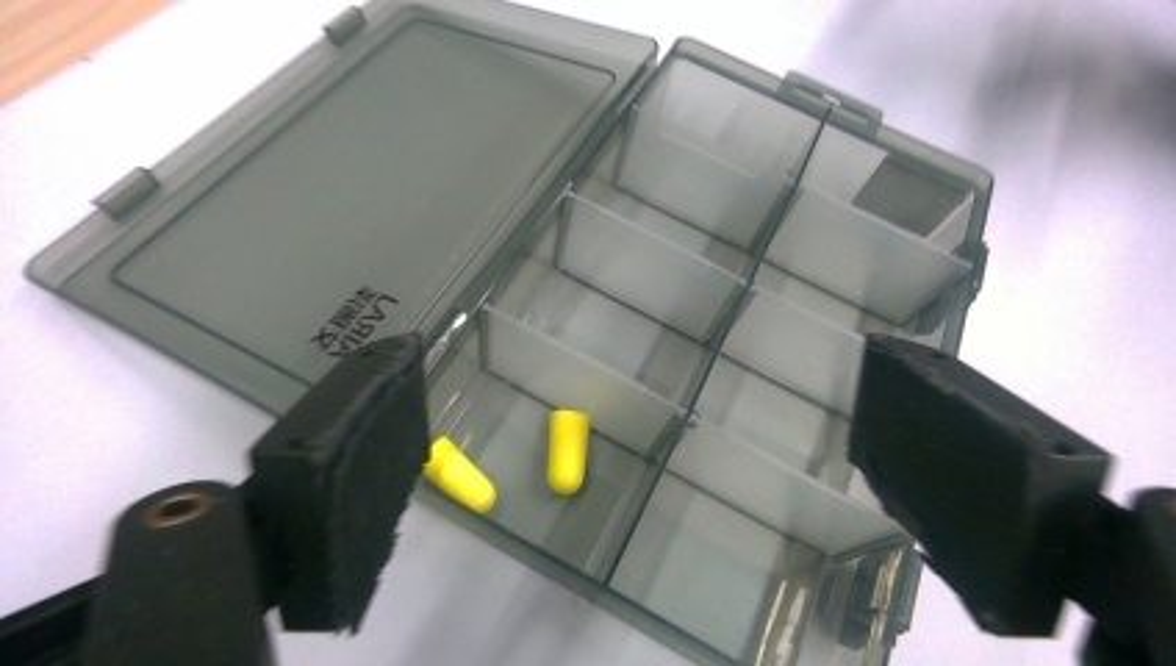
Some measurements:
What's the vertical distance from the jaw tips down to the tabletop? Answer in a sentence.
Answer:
I'd estimate 0.09 metres.
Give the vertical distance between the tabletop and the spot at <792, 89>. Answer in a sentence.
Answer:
It's 0.04 metres up.
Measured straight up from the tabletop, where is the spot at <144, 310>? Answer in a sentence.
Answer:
Its height is 0.00 metres.
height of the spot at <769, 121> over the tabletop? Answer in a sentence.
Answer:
It's 0.03 metres up.
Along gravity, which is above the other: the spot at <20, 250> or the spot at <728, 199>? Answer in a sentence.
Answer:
The spot at <728, 199> is higher.
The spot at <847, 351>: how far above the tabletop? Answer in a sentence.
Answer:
It's 0.04 metres up.
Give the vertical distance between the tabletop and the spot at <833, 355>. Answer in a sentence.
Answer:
Its height is 0.03 metres.
